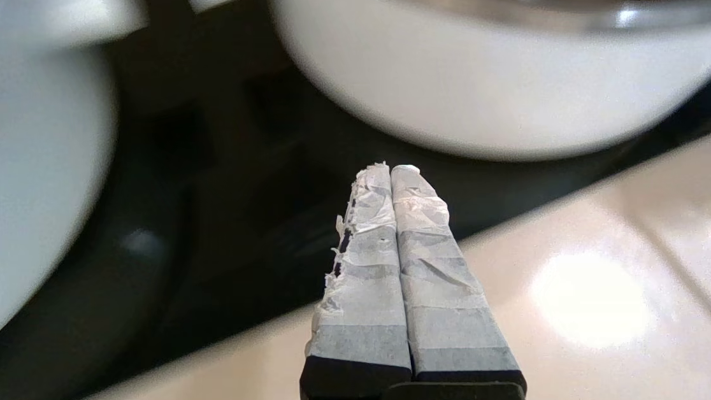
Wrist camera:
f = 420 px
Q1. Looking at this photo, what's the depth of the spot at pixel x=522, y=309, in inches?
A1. Somewhere near 9 inches.

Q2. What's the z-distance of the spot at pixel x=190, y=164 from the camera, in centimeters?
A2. The spot at pixel x=190, y=164 sits about 26 centimeters away.

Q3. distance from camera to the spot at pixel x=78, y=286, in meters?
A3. Roughly 0.23 meters from the viewpoint.

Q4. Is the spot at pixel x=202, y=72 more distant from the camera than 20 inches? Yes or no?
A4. no

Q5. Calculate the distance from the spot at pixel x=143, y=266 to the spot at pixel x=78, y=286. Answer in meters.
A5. About 0.04 meters.

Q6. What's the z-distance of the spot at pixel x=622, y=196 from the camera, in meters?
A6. The camera is 0.25 meters from the spot at pixel x=622, y=196.

